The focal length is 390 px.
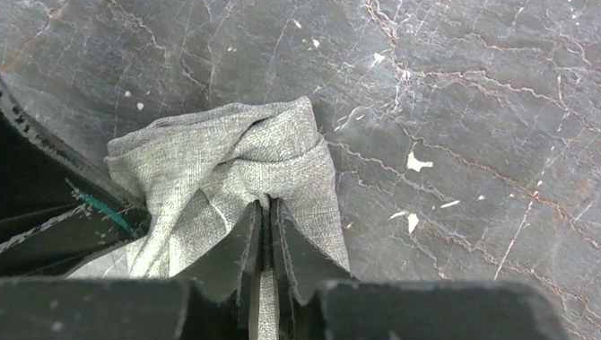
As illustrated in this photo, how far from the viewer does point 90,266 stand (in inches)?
6.43

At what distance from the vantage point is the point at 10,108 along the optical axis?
7.8cm

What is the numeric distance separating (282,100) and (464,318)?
0.14m

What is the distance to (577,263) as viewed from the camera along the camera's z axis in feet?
0.57

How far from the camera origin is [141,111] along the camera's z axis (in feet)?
0.52

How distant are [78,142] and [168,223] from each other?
0.185ft

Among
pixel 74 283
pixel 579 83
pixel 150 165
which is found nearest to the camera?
pixel 74 283

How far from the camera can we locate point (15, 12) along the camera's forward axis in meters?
0.15

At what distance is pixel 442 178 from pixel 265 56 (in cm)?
9.0

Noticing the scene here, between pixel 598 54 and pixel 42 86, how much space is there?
0.754 ft

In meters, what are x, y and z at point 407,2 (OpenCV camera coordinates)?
(0.043, -0.068, 0.159)

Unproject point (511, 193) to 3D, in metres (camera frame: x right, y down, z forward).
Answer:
(0.088, 0.010, 0.169)

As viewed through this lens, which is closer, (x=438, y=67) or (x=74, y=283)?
(x=74, y=283)

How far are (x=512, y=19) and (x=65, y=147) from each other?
0.17m

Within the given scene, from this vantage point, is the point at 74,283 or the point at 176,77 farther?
the point at 176,77

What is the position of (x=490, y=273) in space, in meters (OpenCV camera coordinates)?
(0.081, 0.044, 0.172)

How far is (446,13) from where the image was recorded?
16.0 cm

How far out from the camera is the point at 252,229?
0.11 meters

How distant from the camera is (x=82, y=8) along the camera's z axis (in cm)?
15.3

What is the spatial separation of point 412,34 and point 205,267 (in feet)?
0.42

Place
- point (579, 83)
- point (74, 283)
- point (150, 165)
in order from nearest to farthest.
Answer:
point (74, 283) < point (150, 165) < point (579, 83)

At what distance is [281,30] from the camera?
15.8 cm

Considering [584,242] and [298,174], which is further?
[584,242]
